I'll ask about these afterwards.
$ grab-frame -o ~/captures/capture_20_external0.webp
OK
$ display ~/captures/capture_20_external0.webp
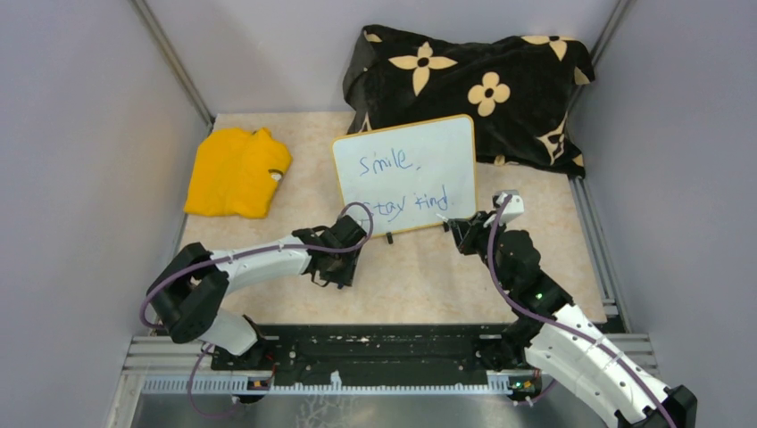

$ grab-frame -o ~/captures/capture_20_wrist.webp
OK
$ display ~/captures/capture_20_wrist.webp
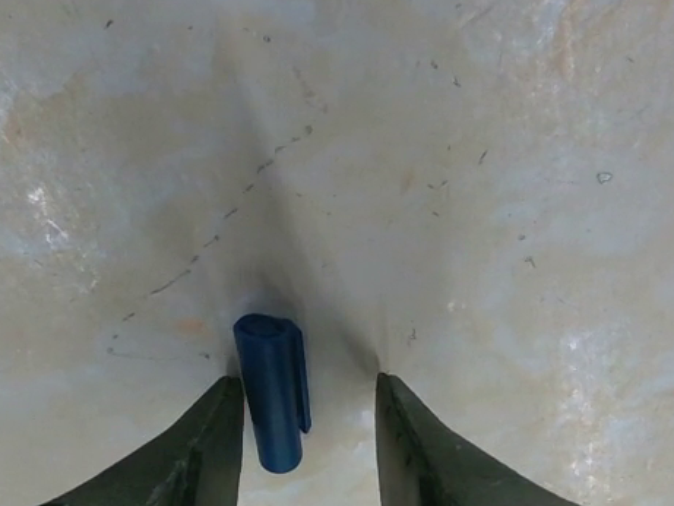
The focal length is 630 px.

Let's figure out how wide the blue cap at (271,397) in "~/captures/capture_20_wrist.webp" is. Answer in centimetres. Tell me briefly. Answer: 1.5 cm
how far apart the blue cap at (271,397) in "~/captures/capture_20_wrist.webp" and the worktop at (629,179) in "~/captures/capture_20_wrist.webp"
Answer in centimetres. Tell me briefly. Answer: They're about 9.0 cm apart.
